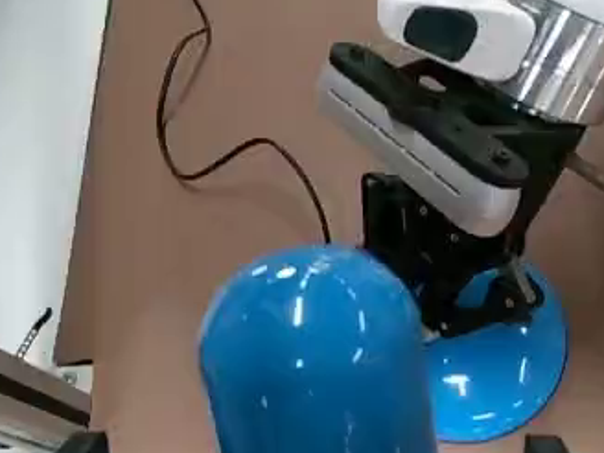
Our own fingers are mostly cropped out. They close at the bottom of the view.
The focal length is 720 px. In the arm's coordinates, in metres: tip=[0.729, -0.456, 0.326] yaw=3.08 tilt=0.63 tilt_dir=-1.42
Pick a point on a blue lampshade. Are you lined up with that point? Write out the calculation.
Blue lampshade: pixel (321, 424)
Where the gripper would land, going straight down: (321, 446)
Offset right in the image ≈ 0.003 m
Offset up in the image ≈ 0.002 m
Image right, in the arm's axes = (cos(yaw), sin(yaw)) = (cos(3.08), sin(3.08)) = (-0.998, 0.062)
Image up, in the arm's axes = (-sin(yaw), cos(yaw)) = (-0.062, -0.998)
Move = offset right × image right + offset up × image up = 0.003 × (-0.998, 0.062) + 0.002 × (-0.062, -0.998) = (-0.003, -0.002) m
New position = tip + move = (0.729, -0.456) + (-0.003, -0.002) = (0.726, -0.458) m
Distance to move = √((-0.003)² + (-0.002)²) = 0.004 m
Lined up (within 0.02 m)? 0.004 < 0.02, so yes
